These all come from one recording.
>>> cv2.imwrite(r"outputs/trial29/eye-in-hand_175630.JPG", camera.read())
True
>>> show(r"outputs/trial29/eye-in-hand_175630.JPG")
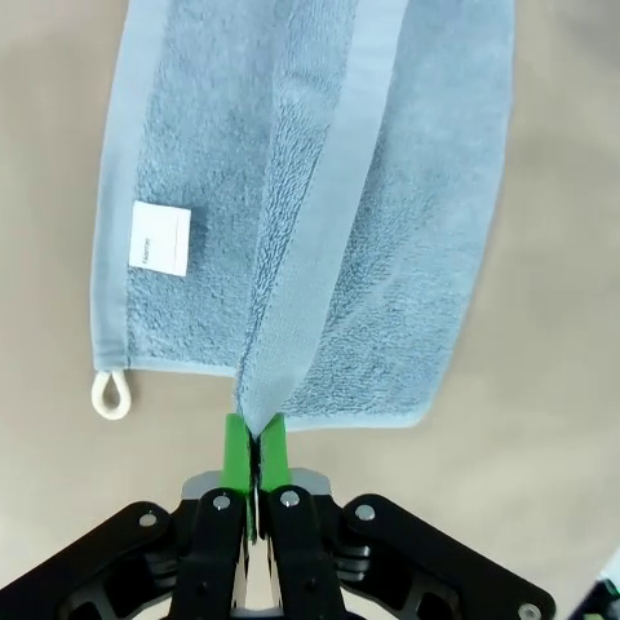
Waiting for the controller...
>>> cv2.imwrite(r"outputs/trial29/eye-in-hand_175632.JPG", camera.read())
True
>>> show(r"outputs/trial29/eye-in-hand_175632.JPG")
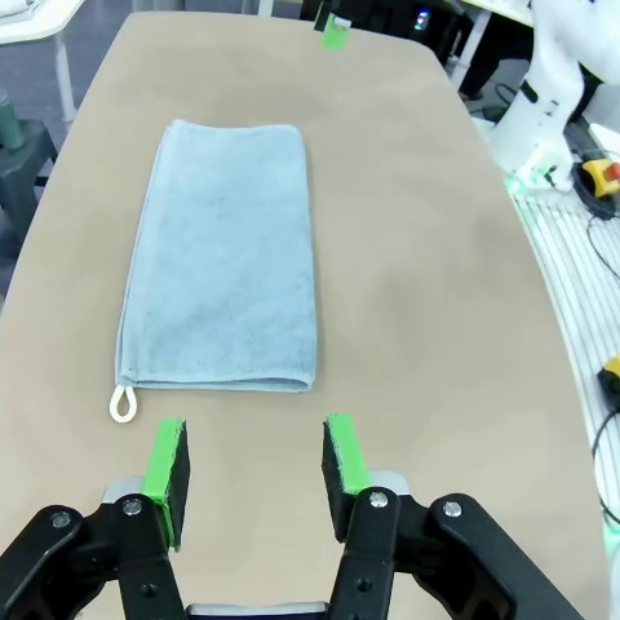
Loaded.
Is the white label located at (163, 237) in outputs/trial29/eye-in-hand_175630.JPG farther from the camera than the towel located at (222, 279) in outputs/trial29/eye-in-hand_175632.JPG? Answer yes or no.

no

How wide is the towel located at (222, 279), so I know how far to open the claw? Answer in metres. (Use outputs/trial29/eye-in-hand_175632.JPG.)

0.179 m

